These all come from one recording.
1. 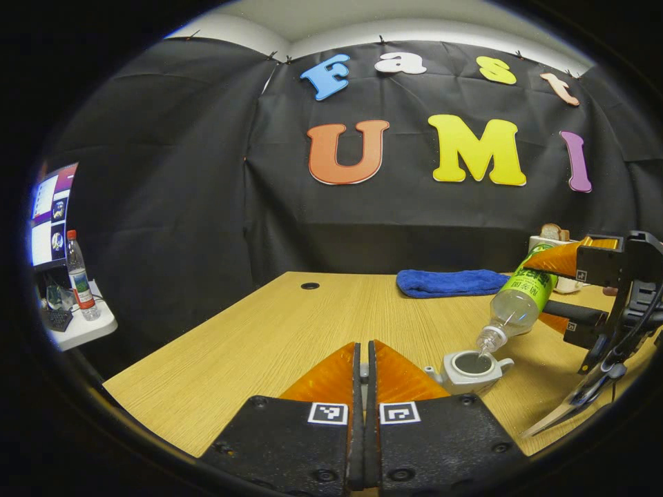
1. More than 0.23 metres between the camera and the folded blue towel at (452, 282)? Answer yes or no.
Yes.
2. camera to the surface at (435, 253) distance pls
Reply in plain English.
I'd say 0.631 metres.
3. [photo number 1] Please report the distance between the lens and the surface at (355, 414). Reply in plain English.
About 0.064 metres from the camera.
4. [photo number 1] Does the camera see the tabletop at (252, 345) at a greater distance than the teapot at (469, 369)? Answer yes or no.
Yes.
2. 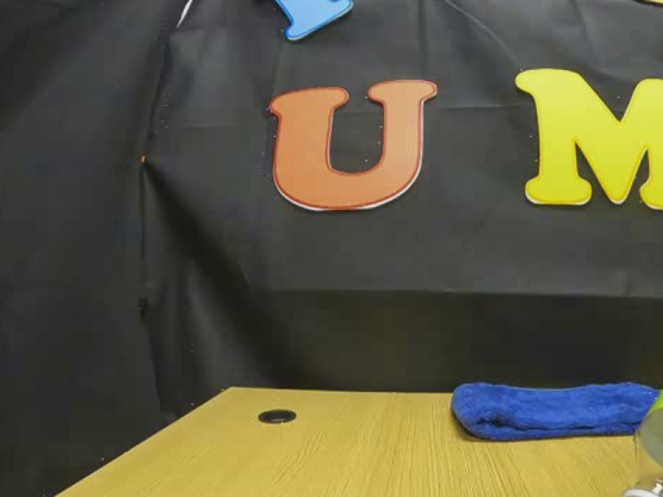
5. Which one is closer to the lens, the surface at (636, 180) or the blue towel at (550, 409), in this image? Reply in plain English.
The nearer one is the blue towel at (550, 409).
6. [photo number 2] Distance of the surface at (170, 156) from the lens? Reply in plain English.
I'd estimate 0.841 metres.
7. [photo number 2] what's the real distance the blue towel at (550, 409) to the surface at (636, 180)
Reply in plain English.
Just about 0.447 metres.
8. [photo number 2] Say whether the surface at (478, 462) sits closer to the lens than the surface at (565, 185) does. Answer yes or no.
Yes.
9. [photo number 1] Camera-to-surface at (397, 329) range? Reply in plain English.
Estimated at 0.338 metres.
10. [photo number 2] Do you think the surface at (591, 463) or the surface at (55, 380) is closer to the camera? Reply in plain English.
The surface at (591, 463).
